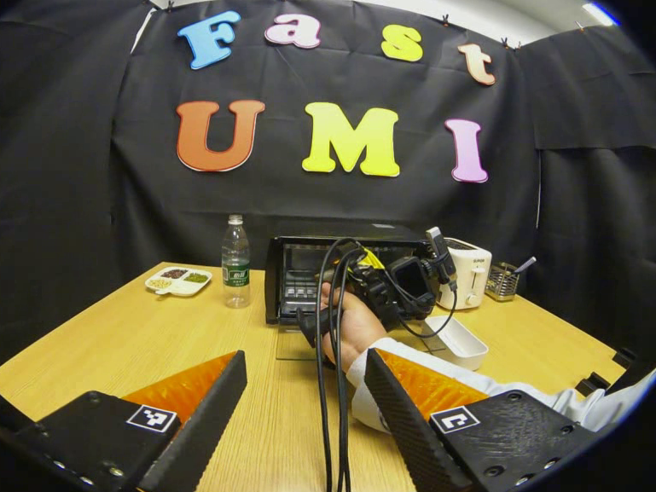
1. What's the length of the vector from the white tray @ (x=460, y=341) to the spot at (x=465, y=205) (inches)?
26.6 inches
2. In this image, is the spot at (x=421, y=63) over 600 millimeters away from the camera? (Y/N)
Y
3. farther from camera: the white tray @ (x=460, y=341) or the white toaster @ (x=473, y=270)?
The white toaster
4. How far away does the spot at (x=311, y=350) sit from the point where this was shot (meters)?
0.413 meters
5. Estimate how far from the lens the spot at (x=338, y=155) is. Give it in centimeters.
84.4 centimeters
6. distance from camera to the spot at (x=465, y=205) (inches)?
35.9 inches
